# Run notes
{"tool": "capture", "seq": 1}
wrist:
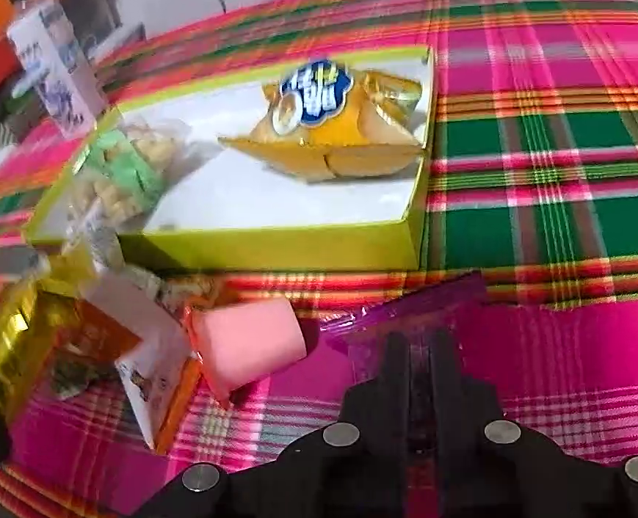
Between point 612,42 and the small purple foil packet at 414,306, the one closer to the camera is the small purple foil packet at 414,306.
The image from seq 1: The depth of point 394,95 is 21 cm.
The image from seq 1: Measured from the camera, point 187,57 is 49 cm away.
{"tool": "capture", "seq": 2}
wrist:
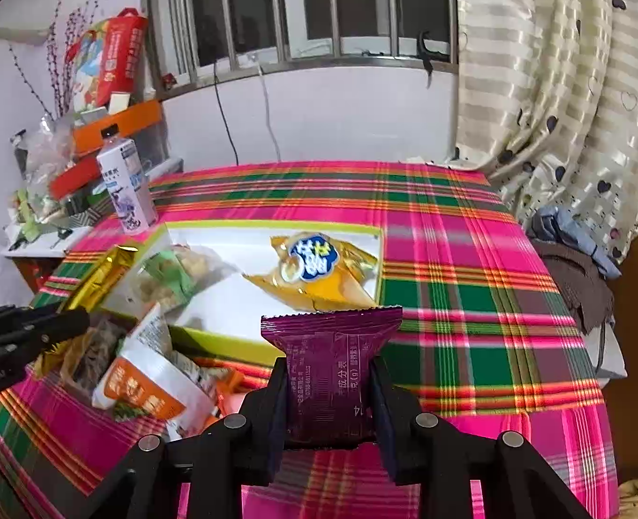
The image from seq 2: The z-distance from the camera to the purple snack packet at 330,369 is 10 cm.
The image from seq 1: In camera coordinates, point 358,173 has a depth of 22 cm.
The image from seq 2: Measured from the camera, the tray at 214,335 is 20 cm away.
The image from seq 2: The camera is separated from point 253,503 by 13 cm.
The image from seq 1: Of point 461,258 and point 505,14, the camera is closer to point 461,258.
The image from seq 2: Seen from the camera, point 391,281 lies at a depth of 27 cm.
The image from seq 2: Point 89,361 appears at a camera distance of 19 cm.
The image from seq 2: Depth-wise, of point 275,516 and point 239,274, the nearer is point 275,516.
